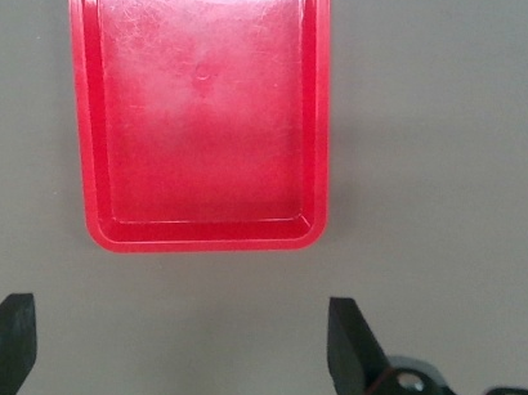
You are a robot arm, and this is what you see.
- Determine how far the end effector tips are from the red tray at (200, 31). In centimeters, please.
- ~40.7 cm
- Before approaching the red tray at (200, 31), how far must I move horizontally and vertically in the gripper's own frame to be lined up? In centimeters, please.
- left: 0.6 cm, up: 11.8 cm
